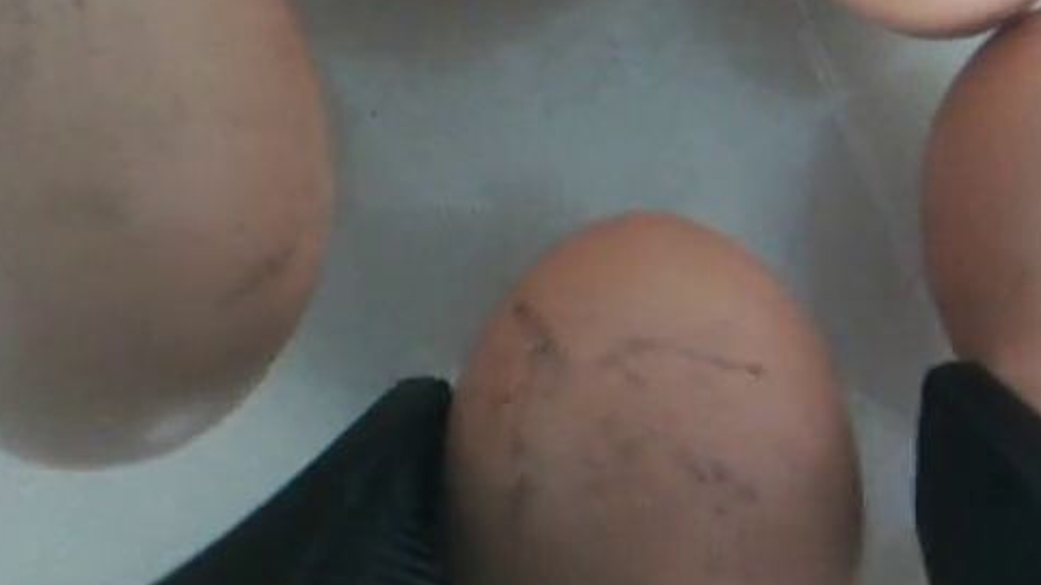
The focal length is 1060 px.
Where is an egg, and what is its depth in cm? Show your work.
Location: (655, 497)
Edges: (448, 464), (858, 464)
Size in the image = 858 - 448 = 410 px
Real size ≈ 3.9 cm
Depth = focal length * real size / size in the image = 1060 * 3.9 / 410 = 10.1 cm
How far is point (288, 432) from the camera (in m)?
0.129
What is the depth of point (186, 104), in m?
0.091
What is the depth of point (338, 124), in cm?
13.4
